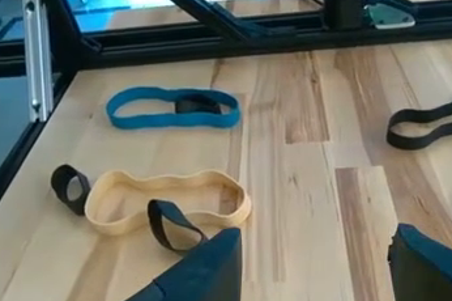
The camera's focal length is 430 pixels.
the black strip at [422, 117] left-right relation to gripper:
right
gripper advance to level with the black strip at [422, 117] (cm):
31.9
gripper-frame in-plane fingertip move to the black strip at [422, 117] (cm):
right 13.0, down 4.3
